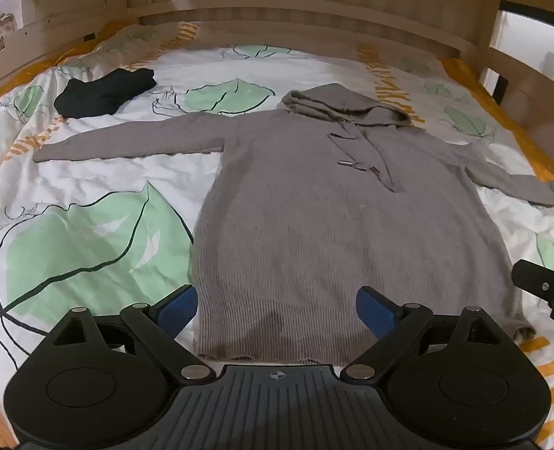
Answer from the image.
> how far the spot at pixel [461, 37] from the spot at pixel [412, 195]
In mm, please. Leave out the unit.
1291
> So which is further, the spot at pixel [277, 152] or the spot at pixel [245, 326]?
spot at pixel [277, 152]
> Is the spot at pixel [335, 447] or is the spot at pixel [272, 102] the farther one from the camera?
spot at pixel [272, 102]
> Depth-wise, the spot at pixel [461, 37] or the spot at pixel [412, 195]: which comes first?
spot at pixel [412, 195]
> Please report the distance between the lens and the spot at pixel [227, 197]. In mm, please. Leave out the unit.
332
